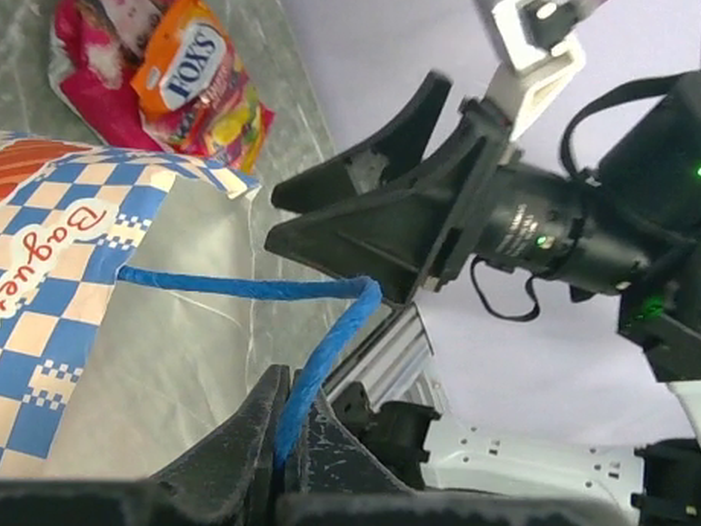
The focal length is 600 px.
Q1. How far off is the spot at (x=369, y=442) from the spot at (x=319, y=435)? [cm]
A1. 52.0

Q2. Where along the depth axis is the spot at (x=73, y=296), counting from the camera? [cm]
A2. 18.3

Q3. what depth is the spot at (x=69, y=166) at
[cm]
A3. 22.2

Q4. Measure how much further back the spot at (x=369, y=442) is relative to the spot at (x=319, y=435). [cm]
A4. 49.6

Q5. What's the depth of the spot at (x=453, y=366) in this frame? [cm]
A5. 92.7

Q6. Compute the depth of the spot at (x=651, y=130) in camera coordinates. [cm]
A6. 29.1

Q7. What's the depth of the spot at (x=476, y=482) in this frame? [cm]
A7. 55.1

Q8. need distance the spot at (x=476, y=482) to the spot at (x=651, y=130)
[cm]
A8. 37.3

